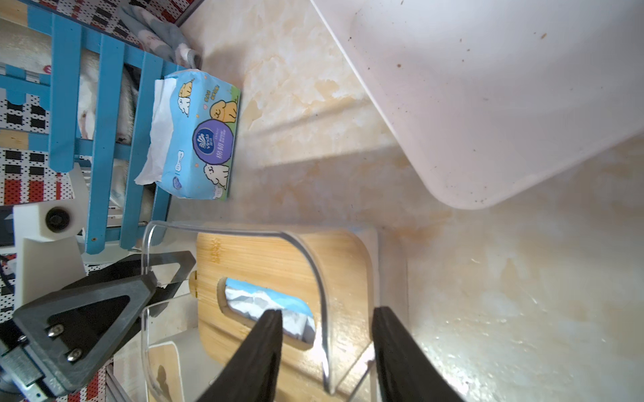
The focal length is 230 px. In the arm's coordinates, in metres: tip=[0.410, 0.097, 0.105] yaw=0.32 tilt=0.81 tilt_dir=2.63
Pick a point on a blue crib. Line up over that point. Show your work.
Blue crib: at (57, 89)
Where the gripper would land: (396, 280)
Gap right in the picture: about -0.340 m
Gap up in the picture: about 0.180 m
Picture right, in the arm's axes = (cos(yaw), sin(yaw)) = (cos(0.32), sin(0.32)) = (0.949, 0.315)
Picture up, in the arm's axes = (-sin(yaw), cos(yaw)) = (-0.315, 0.949)
Move = gap right * picture right + gap up * picture up = -0.340 * (0.949, 0.315) + 0.180 * (-0.315, 0.949) = (-0.379, 0.064) m
Target = tip + move = (0.410, 0.097) + (-0.379, 0.064) = (0.031, 0.161) m
Length of the move = sqrt((-0.379)^2 + 0.064^2) = 0.384 m
Lined up before moving (within 0.02 m)? 0.384 >= 0.02, so no
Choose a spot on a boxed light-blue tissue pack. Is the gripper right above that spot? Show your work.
Boxed light-blue tissue pack: at (189, 162)
Where the gripper would land: (396, 280)
Gap right in the picture: about -0.213 m
Gap up in the picture: about 0.102 m
Picture right, in the arm's axes = (cos(yaw), sin(yaw)) = (cos(0.32), sin(0.32)) = (0.949, 0.315)
Picture up, in the arm's axes = (-sin(yaw), cos(yaw)) = (-0.315, 0.949)
Move = gap right * picture right + gap up * picture up = -0.213 * (0.949, 0.315) + 0.102 * (-0.315, 0.949) = (-0.234, 0.030) m
Target = tip + move = (0.410, 0.097) + (-0.234, 0.030) = (0.176, 0.127) m
Length of the move = sqrt((-0.234)^2 + 0.030^2) = 0.236 m
Lined up (within 0.02 m)? 0.236 >= 0.02, so no
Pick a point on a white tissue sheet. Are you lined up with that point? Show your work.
White tissue sheet: at (162, 129)
Where the gripper would land: (396, 280)
Gap right in the picture: about -0.274 m
Gap up in the picture: about 0.150 m
Picture right, in the arm's axes = (cos(yaw), sin(yaw)) = (cos(0.32), sin(0.32)) = (0.949, 0.315)
Picture up, in the arm's axes = (-sin(yaw), cos(yaw)) = (-0.315, 0.949)
Move = gap right * picture right + gap up * picture up = -0.274 * (0.949, 0.315) + 0.150 * (-0.315, 0.949) = (-0.307, 0.056) m
Target = tip + move = (0.410, 0.097) + (-0.307, 0.056) = (0.103, 0.153) m
Length of the move = sqrt((-0.307)^2 + 0.056^2) = 0.312 m
Lined up (within 0.02 m)? 0.312 >= 0.02, so no
